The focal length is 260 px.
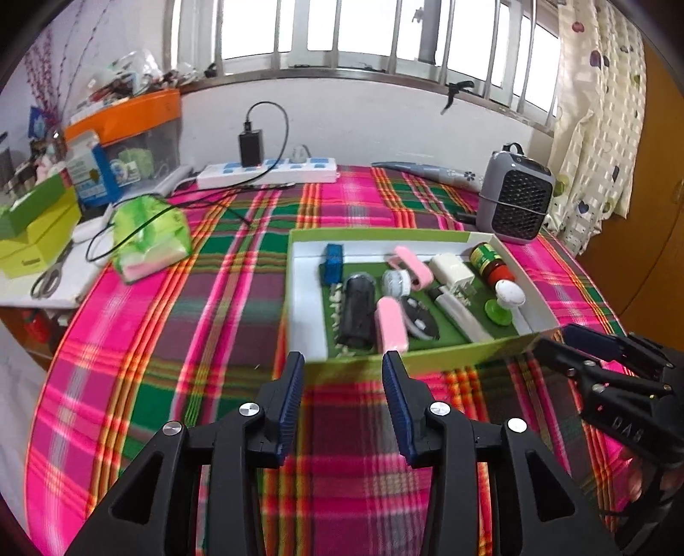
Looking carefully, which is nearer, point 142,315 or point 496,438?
point 496,438

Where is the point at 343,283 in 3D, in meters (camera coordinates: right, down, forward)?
(0.002, -0.006, 0.224)

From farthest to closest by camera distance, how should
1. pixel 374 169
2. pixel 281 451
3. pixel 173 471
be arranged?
1. pixel 374 169
2. pixel 281 451
3. pixel 173 471

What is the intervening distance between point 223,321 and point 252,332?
0.030m

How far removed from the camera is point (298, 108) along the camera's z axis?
20.17 inches

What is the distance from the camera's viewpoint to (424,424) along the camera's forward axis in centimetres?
7.2

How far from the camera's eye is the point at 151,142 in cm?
38.0

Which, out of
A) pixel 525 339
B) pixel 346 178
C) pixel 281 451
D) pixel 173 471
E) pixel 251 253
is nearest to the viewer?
pixel 173 471

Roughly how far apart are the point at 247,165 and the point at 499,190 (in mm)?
408

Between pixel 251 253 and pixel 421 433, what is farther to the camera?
pixel 251 253

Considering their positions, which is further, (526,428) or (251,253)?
(251,253)

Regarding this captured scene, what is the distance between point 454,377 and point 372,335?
0.074 m

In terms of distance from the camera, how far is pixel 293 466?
0.440 feet

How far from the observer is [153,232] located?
23.0 cm

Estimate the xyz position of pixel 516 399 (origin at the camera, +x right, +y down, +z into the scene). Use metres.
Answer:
(0.144, 0.089, 0.169)

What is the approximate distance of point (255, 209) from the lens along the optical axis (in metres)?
0.352

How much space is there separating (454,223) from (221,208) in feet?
1.130

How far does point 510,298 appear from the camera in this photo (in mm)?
204

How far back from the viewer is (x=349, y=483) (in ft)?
0.421

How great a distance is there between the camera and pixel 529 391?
173mm

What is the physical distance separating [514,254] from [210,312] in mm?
386

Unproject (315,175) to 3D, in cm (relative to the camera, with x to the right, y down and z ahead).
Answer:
(-4.3, -19.7, 41.6)

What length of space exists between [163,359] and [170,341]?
0.018 m
